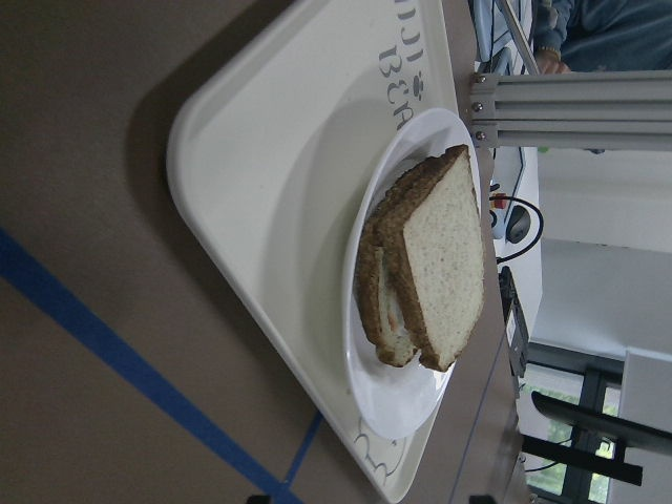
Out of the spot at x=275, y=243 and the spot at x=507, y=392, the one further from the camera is the spot at x=507, y=392.
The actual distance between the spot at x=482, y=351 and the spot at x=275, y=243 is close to 18.5 inches.
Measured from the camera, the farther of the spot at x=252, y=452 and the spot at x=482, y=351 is the spot at x=482, y=351.
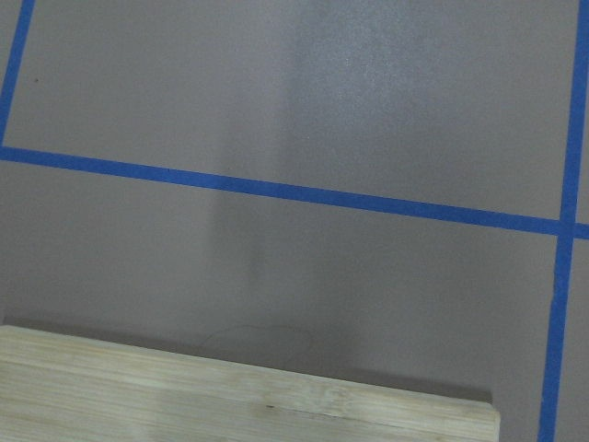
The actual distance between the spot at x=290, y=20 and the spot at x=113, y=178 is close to 6.6 inches.
